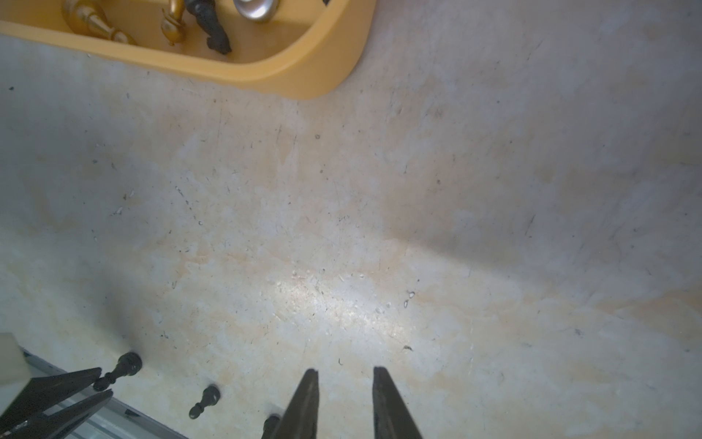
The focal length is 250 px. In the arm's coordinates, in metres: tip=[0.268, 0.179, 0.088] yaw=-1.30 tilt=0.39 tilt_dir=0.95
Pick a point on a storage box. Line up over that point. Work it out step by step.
Storage box: pixel (304, 72)
Where the gripper would land: (377, 290)
Gap right in the image: about -0.026 m
Gap up in the image: about 0.110 m
Image right, in the arm's axes = (cos(yaw), sin(yaw)) = (cos(-1.30), sin(-1.30)) = (0.267, -0.964)
Image up, in the arm's axes = (-sin(yaw), cos(yaw)) = (0.964, 0.267)
Move = gap right * image right + gap up * image up = -0.026 * (0.267, -0.964) + 0.110 * (0.964, 0.267) = (0.099, 0.054) m
New position = tip + move = (0.268, 0.179) + (0.099, 0.054) = (0.367, 0.233) m
Length of the move = sqrt(0.099^2 + 0.054^2) = 0.113 m
Lined up before the move (within 0.02 m)? 0.113 >= 0.02, so no
